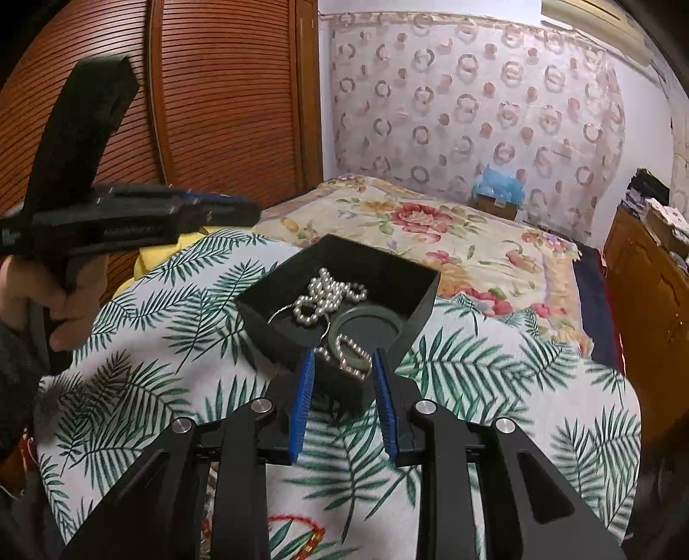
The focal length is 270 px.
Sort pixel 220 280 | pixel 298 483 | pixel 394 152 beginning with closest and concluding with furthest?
pixel 298 483
pixel 220 280
pixel 394 152

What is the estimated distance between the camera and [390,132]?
1769 mm

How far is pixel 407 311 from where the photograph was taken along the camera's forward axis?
0.248 meters

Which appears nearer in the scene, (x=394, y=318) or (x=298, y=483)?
(x=298, y=483)

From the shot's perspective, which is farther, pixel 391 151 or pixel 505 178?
pixel 391 151

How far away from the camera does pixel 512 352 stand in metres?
0.209

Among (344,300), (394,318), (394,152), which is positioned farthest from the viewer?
(394,152)

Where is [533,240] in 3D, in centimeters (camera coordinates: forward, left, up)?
(94.2, -84.5, 22.5)

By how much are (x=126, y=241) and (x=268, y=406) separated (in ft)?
0.300

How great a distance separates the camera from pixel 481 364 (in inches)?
8.15

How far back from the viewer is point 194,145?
735 mm

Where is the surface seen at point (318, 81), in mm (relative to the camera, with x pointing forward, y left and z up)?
(1669, 199, 1709)

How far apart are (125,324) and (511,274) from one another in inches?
39.13

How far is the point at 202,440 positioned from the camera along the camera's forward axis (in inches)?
2.41

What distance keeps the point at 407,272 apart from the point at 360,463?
0.536 ft

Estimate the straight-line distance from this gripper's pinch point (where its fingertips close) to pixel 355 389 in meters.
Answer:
0.038

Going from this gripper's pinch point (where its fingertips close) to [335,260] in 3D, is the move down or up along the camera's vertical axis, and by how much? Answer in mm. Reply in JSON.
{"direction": "up", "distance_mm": 69}

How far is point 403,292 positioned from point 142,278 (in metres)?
0.386

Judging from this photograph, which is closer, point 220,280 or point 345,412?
point 345,412

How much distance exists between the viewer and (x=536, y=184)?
139.0 cm

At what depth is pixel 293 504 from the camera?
0.430 ft

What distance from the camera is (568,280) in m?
0.737

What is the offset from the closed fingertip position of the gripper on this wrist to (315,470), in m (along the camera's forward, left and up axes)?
(0.022, 0.020, -0.086)

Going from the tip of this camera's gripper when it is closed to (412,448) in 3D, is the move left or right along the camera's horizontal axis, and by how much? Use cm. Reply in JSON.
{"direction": "right", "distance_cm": 1.9}

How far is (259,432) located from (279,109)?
130.0 centimetres

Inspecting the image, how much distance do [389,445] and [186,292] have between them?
0.322 metres

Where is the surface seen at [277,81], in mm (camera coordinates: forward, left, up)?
(897, 294, 944)
